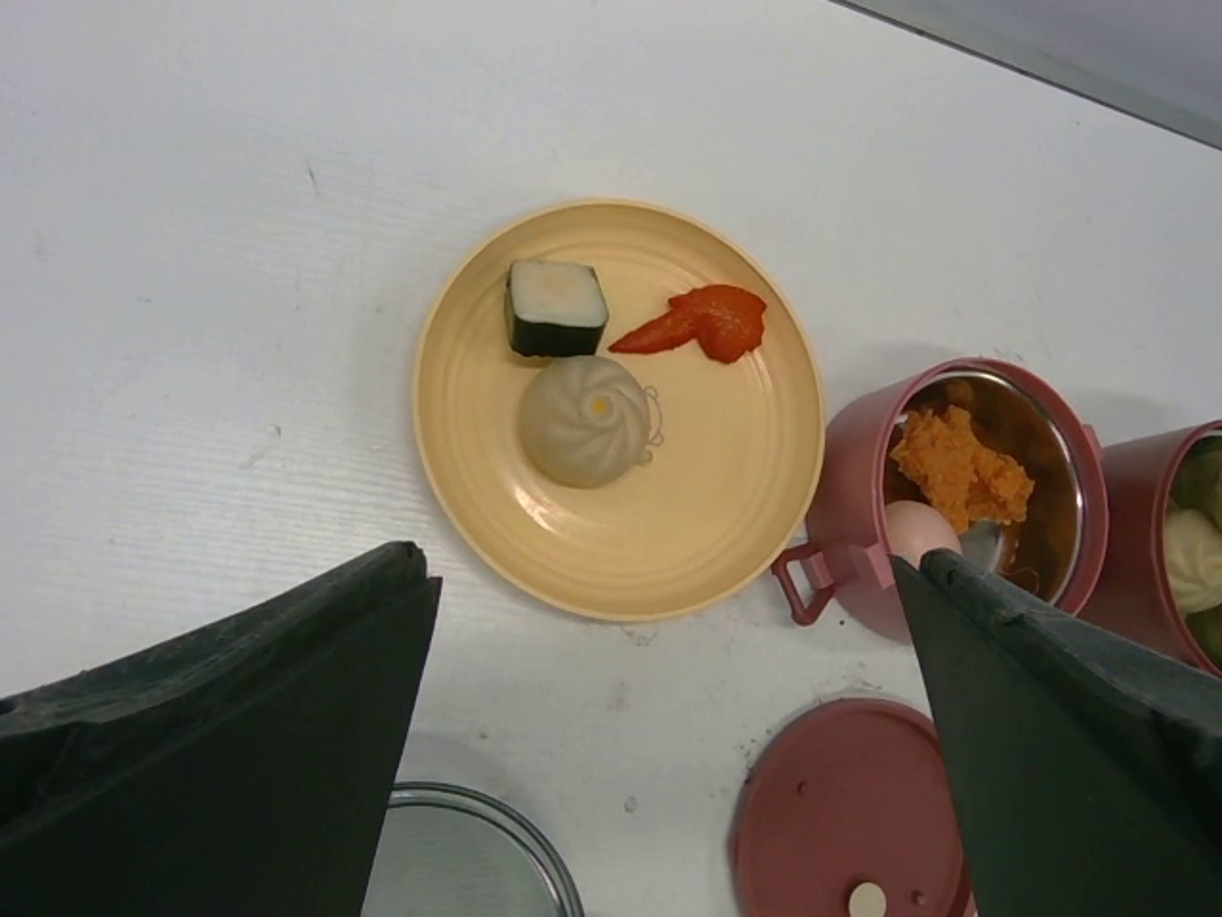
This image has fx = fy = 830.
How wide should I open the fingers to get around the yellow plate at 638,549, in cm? 19.7
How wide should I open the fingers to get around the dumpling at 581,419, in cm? 5.8
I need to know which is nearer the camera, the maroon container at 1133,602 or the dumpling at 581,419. dumpling
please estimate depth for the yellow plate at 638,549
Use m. 0.397
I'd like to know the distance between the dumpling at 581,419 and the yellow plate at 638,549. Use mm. 73
